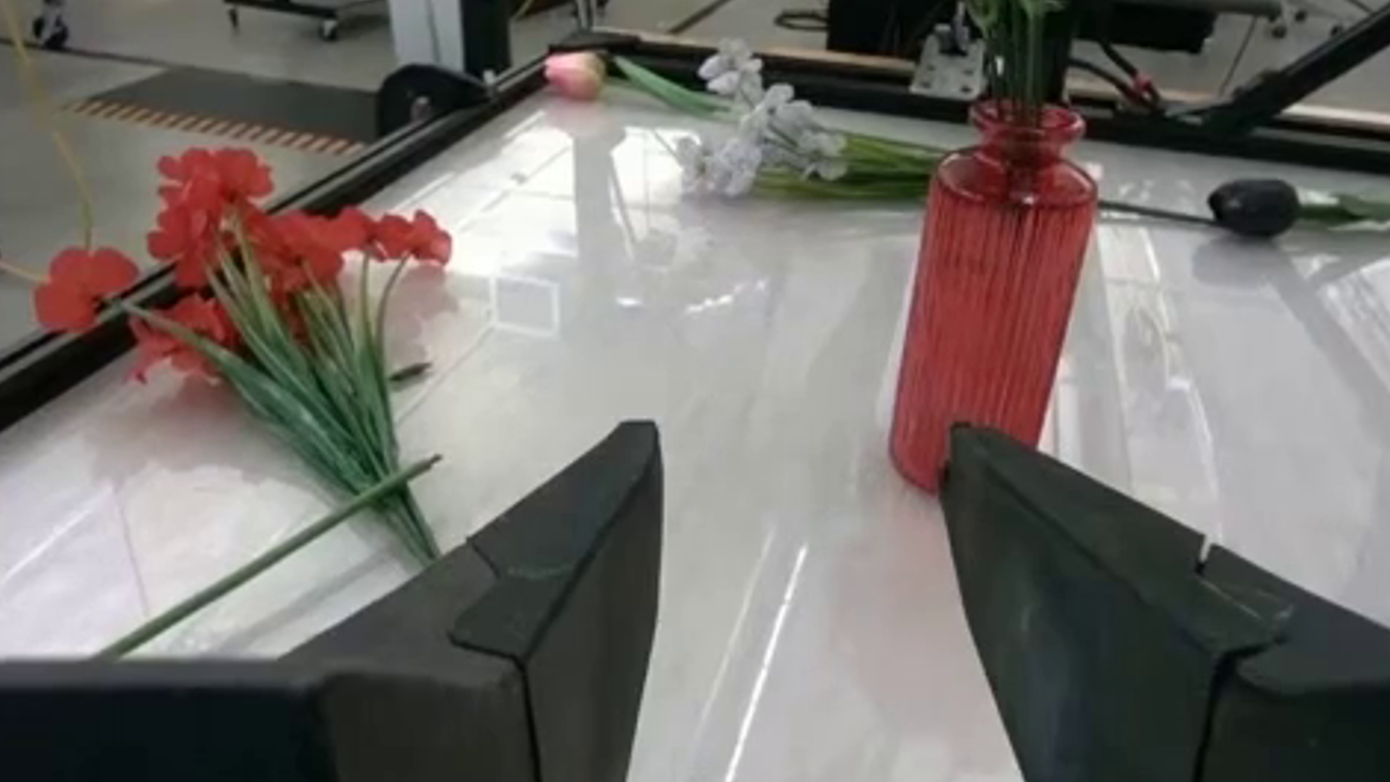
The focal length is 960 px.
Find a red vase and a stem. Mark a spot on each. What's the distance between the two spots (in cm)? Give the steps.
Red vase: at (1013, 199), depth: about 29.9 cm
Stem: at (391, 488), depth: about 31.7 cm
Difference in the image plane: about 22.2 cm
Depth difference = 31.7 - 29.9 = 1.8 cm
Straight-line distance = sqrt(difference in the image plane^2 + depth difference^2) = sqrt(22.2^2 + 1.8^2) = 22.3 cm
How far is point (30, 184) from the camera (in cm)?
275.9
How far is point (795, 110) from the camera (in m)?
0.591
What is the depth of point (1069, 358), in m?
0.437
